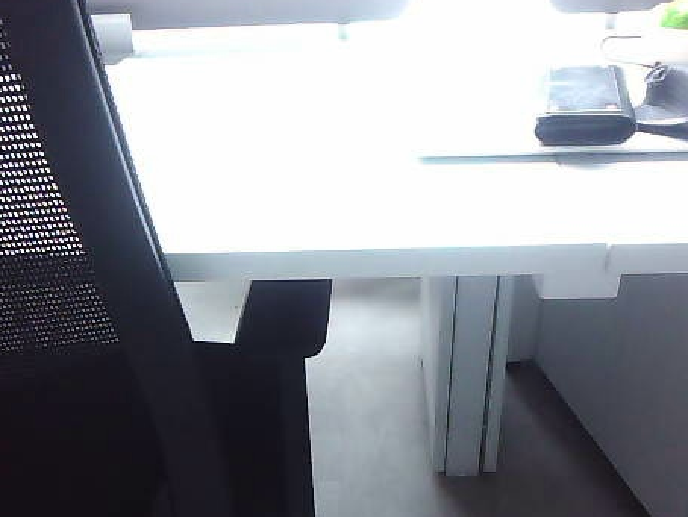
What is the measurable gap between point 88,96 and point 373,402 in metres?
1.239

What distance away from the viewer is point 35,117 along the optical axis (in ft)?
1.168

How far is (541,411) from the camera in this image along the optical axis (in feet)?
4.815

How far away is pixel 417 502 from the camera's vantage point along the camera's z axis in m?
1.262

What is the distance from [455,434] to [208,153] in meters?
0.823

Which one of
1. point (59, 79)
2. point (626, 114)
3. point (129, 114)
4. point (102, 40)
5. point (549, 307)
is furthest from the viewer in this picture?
point (549, 307)

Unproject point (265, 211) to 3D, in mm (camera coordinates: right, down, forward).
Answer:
(-62, -37, 551)

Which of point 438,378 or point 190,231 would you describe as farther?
point 438,378

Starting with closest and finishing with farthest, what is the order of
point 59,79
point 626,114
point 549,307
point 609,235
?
1. point 59,79
2. point 609,235
3. point 626,114
4. point 549,307

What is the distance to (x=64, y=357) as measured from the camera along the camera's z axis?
1.512ft

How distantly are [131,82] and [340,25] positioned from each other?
13.79 inches

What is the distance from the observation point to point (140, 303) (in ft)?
1.410

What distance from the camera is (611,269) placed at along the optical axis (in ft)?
1.628

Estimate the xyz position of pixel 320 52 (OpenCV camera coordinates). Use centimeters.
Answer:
(-3.5, -30.3, 103.4)

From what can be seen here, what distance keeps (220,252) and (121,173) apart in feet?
0.419

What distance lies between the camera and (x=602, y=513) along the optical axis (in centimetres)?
122.8

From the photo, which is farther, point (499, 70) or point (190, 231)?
point (499, 70)

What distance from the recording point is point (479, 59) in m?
0.946

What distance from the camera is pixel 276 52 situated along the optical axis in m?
1.046

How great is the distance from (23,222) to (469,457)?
107.9cm

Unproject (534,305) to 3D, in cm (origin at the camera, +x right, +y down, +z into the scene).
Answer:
(42.6, 10.6, 154.6)

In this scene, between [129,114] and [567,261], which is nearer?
[567,261]

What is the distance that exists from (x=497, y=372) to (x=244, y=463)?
0.679 metres
